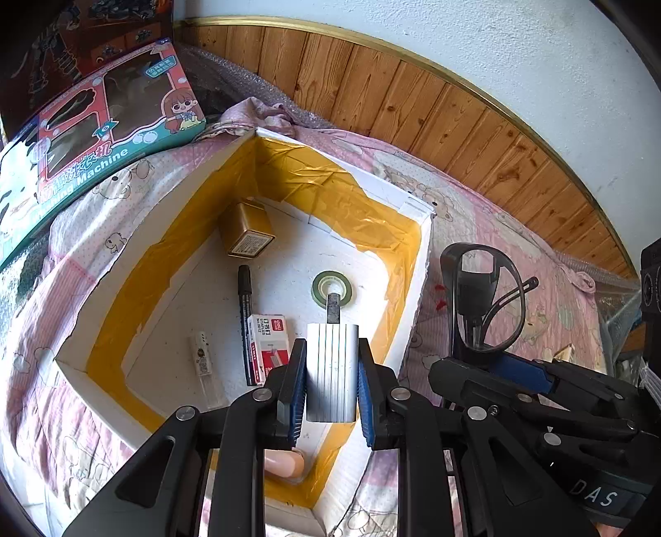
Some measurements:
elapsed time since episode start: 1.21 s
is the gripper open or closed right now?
Partly open

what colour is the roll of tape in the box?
The roll of tape is green.

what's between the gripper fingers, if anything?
There's a ribbed silver-white block with a dark tip between the fingers.

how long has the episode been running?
1.21 s

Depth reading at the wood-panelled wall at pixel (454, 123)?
approximately 39.3 cm

